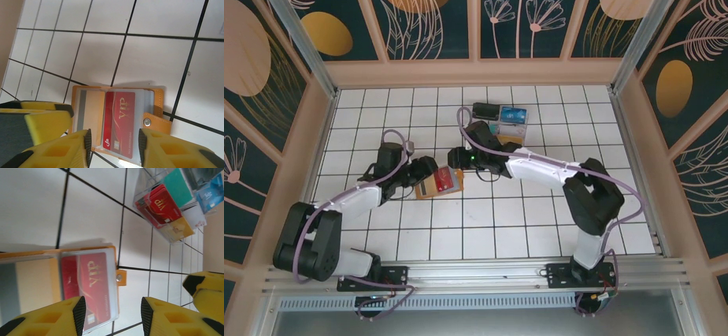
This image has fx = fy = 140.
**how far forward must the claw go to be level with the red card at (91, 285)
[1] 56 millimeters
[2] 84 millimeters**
1

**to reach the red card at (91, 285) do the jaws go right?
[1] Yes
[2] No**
2

